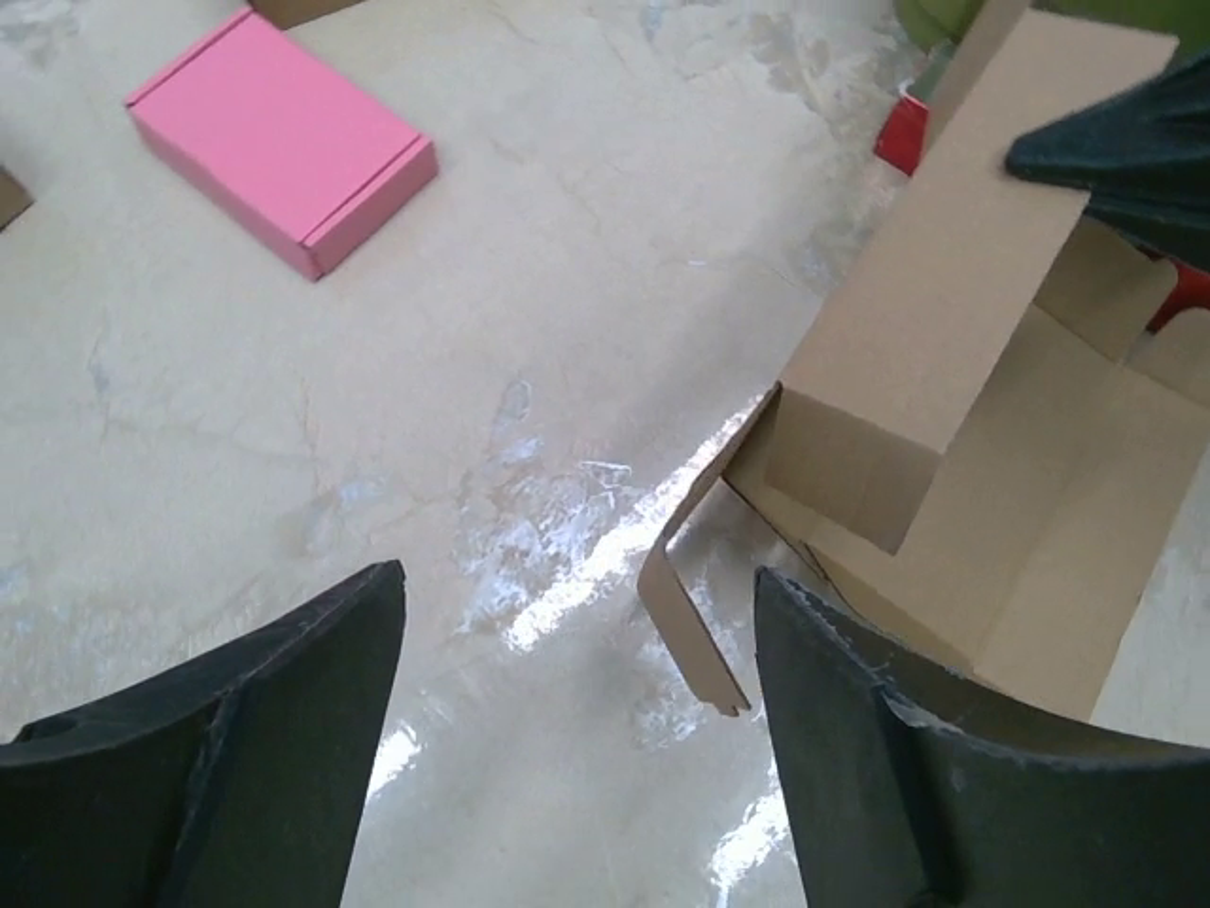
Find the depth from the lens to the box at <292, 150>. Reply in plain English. From where the picture was taken, the box at <292, 150> is about 34.7 centimeters away.
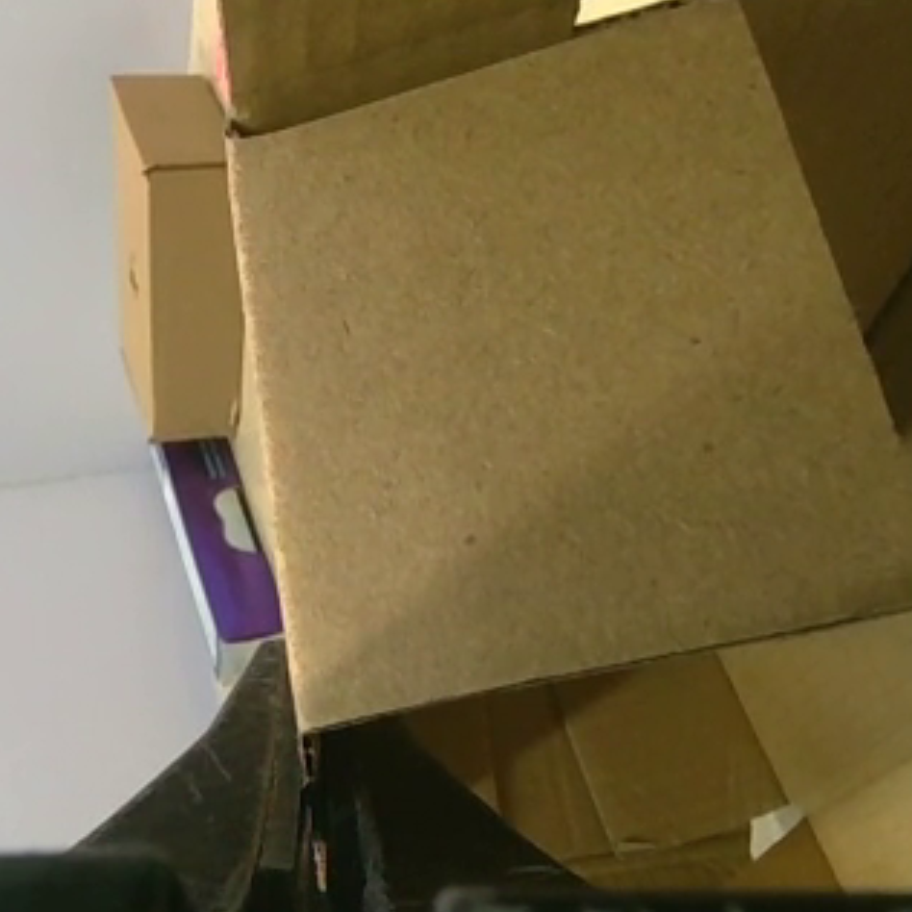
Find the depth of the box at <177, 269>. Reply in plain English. From where the picture was taken, the box at <177, 269> is about 58.1 centimeters away.
